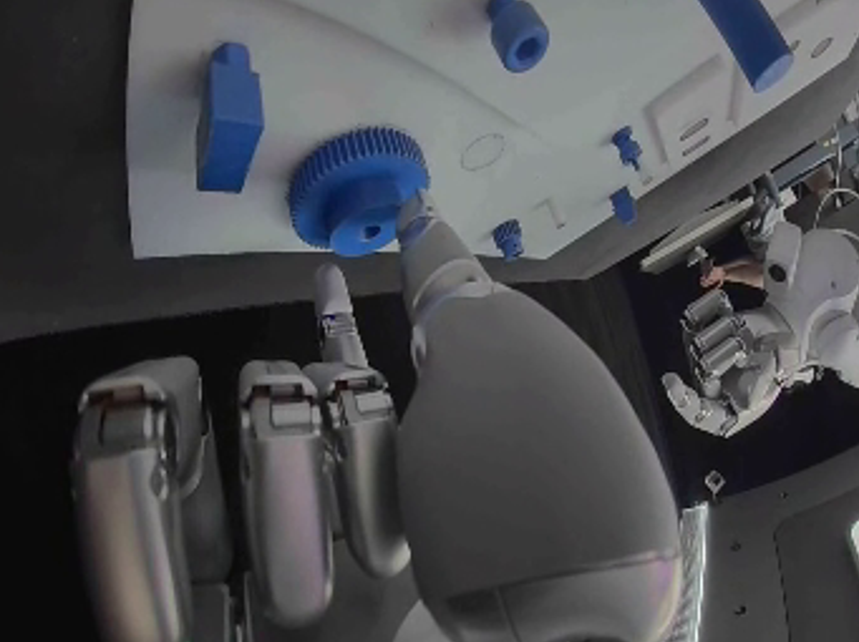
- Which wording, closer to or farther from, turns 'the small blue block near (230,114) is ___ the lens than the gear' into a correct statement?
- closer to
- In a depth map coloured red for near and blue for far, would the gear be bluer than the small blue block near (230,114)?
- yes
